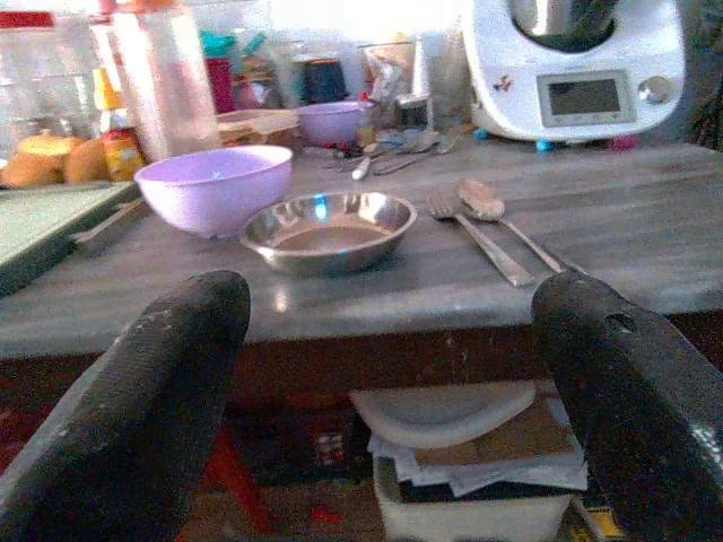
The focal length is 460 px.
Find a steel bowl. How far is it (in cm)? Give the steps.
Pixel: (328, 230)
Edges: (240, 239), (409, 228)
Size in the image = √((409 - 240)² + (239 - 228)²) = 169 px
True size ≈ 13.1 cm
Distance = focal length × true size / size in the image = 460 × 13.1 / 169 = 35.7 cm
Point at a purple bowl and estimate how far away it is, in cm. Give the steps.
Pixel: (211, 186)
Edges: (144, 199), (287, 186)
Size in the image = √((287 - 144)² + (199 - 186)²) = 144 px
True size ≈ 12.7 cm
Distance = focal length × true size / size in the image = 460 × 12.7 / 144 = 40.6 cm
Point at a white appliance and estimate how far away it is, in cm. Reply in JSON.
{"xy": [582, 68], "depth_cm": 62.4}
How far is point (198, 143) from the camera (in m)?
0.565
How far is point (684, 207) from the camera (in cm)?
41.4
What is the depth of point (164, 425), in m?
0.064
